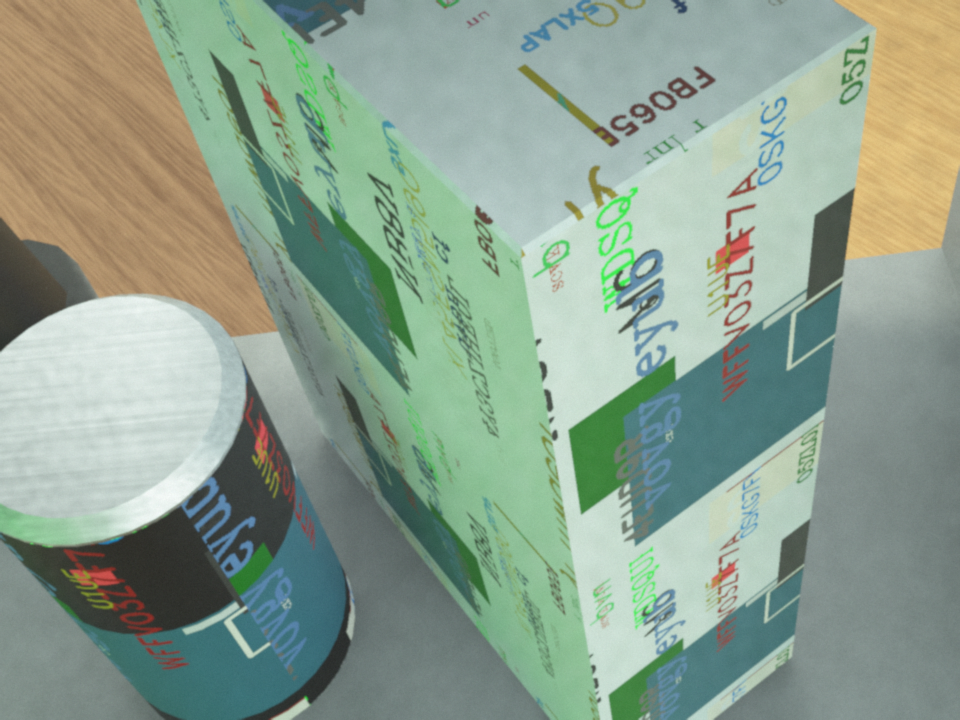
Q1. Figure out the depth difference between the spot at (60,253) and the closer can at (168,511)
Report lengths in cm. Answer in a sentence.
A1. The depth of the spot at (60,253) minus the depth of the can at (168,511) comes out to 47.1 cm.

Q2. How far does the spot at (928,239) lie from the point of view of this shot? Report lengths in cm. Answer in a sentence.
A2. The distance between the camera and the spot at (928,239) comes out to 201.1 cm.

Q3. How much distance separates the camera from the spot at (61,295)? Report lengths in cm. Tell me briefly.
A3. The depth of the spot at (61,295) is 70.1 cm.

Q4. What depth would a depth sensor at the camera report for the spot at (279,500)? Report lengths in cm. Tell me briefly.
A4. The spot at (279,500) is at a depth of 31.0 cm.

